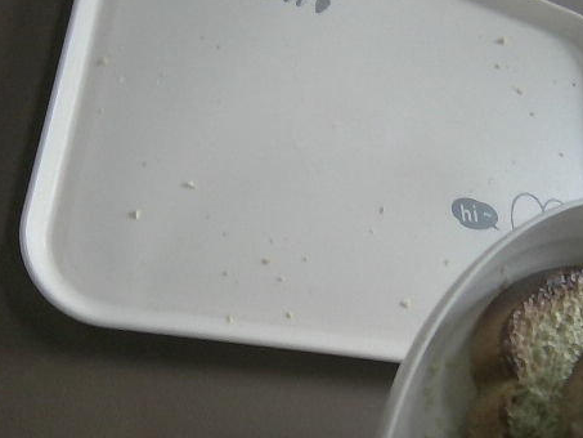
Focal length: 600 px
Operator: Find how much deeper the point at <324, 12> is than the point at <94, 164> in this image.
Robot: 6.3 centimeters
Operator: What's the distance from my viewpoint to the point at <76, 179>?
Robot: 24.0 centimeters
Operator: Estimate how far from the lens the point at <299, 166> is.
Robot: 27.6 centimeters
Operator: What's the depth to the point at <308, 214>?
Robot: 27.0 centimeters
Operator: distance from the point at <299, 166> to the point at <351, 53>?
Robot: 7.3 centimeters
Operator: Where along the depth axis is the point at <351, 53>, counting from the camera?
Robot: 30.6 centimeters
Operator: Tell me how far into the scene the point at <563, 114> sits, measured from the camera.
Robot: 34.7 centimeters
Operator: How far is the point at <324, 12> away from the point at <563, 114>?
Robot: 15.5 centimeters
